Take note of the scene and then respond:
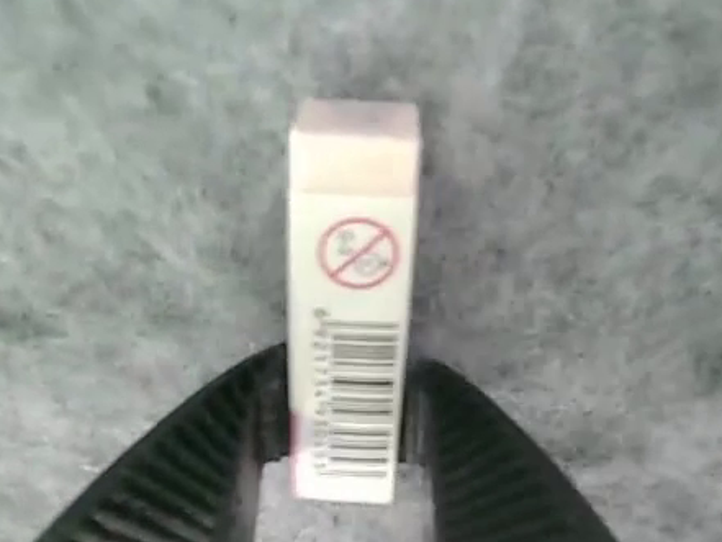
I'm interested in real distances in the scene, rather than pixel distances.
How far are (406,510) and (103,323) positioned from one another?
0.061 metres

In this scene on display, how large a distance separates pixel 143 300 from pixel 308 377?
0.098 ft

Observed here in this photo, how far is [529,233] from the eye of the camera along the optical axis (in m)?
0.105

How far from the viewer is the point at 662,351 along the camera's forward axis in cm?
11.2

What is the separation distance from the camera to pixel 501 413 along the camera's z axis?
110 mm

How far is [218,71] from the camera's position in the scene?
0.098 metres

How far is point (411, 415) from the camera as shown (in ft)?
0.370

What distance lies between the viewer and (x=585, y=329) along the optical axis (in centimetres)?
11.2

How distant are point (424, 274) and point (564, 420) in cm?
3.5

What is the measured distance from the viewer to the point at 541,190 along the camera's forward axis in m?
0.102

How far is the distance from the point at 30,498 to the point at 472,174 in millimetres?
100

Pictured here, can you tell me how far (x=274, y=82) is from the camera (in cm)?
9.8

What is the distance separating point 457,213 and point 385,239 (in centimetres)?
1.7

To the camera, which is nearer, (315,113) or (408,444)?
(315,113)

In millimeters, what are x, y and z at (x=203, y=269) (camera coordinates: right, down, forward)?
(-24, 0, 112)

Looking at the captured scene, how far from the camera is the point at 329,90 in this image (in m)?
0.098

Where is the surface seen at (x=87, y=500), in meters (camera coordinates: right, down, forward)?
(-0.033, 0.028, 0.092)

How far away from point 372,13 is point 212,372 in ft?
0.203

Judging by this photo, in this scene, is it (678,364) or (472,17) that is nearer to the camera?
(472,17)

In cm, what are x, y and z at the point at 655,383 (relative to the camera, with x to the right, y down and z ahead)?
(4.6, 1.8, 11.5)

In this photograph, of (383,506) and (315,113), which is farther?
(383,506)
